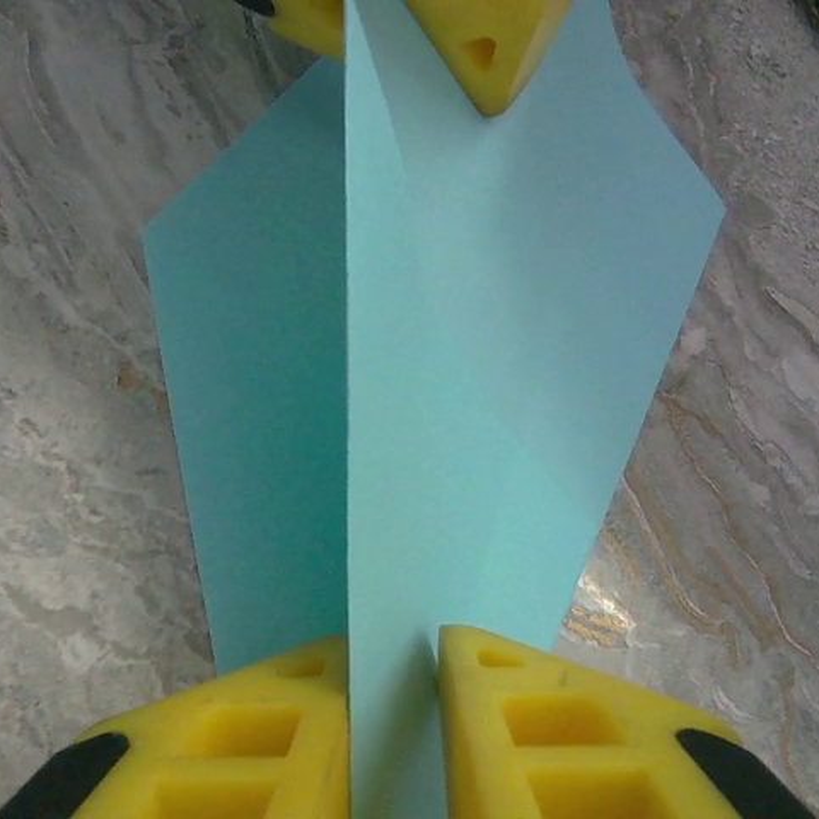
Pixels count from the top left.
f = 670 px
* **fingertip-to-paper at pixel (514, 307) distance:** 64 millimetres.
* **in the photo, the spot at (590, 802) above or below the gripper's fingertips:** Below.
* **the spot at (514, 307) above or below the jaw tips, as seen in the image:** Above.
